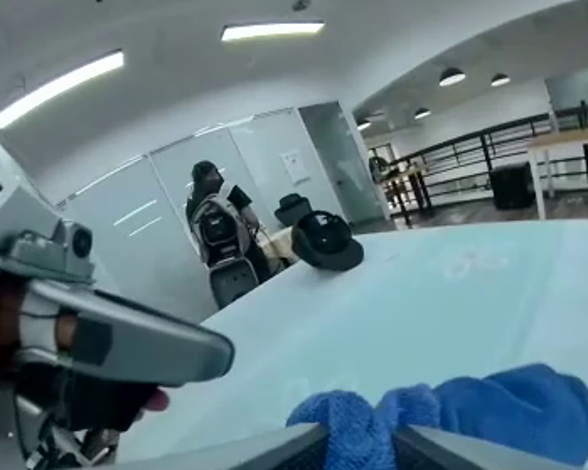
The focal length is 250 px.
Let me know the depth of the spot at <277, 366>. I need it in centimeters.
=> approx. 32 cm
Find the difference in distance from the camera, the spot at <585, 218> versus the spot at <255, 292>. I need it in centimeters.
=> approx. 51 cm
How far is the spot at <265, 159> from where the picture was taken? I need it in centimeters.
=> approx. 367 cm
Figure out the depth difference between the spot at <243, 98> and the closer spot at <351, 329>
I need it in centimeters.
=> approx. 330 cm
what is distance between the spot at <277, 366> and the spot at <255, 292>
I need it in centimeters.
=> approx. 47 cm
The spot at <233, 106> is how far from the camera? I need it in centimeters.
=> approx. 355 cm
How long would a straight line from the spot at <585, 218> to the spot at <233, 106> be? I need it in centimeters.
=> approx. 419 cm
